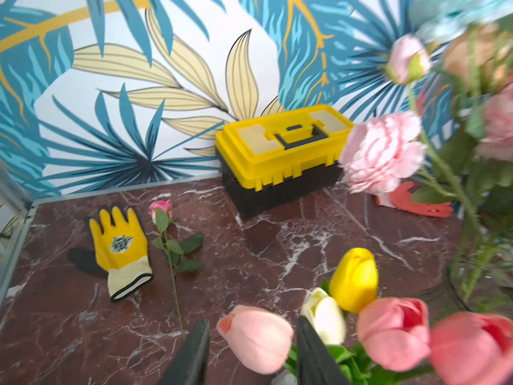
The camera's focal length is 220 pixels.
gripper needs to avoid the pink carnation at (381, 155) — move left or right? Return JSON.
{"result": "left"}
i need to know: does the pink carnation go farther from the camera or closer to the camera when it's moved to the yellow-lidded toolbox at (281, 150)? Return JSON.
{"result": "farther"}
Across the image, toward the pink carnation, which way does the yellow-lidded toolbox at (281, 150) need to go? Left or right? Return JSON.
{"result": "right"}
